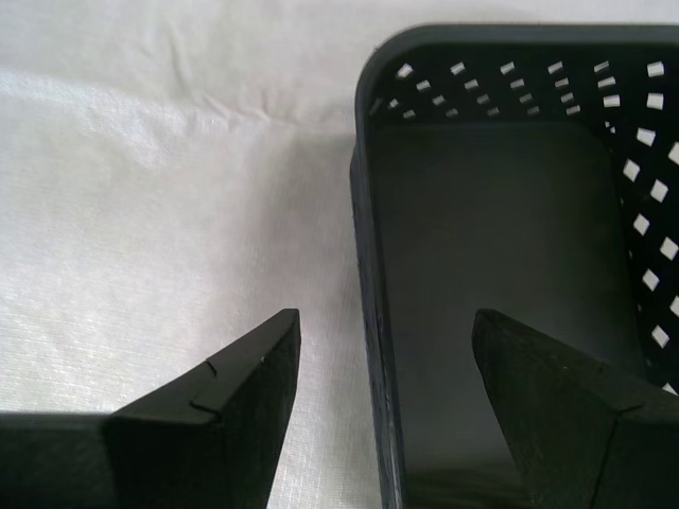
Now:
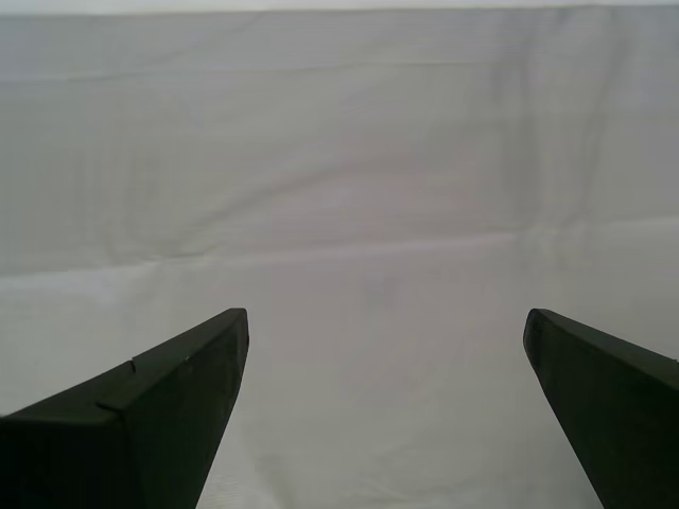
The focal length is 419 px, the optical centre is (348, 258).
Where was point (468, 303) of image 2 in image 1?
out of view
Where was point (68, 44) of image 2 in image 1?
out of view
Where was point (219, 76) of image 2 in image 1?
out of view
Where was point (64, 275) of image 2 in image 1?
[110, 102]
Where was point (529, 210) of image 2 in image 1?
out of view
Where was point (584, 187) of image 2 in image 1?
out of view
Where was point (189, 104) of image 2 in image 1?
out of view
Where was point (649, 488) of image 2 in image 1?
on the gripper
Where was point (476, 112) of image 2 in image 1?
out of view
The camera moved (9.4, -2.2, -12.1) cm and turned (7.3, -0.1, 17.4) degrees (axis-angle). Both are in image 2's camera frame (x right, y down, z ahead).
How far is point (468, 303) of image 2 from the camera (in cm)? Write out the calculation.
Same point in image 1: out of view, so can't triangulate
Estimated depth ≈ 30.6 cm
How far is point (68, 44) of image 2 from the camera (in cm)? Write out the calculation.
Same point in image 1: out of view, so can't triangulate
Estimated depth ≈ 33.0 cm
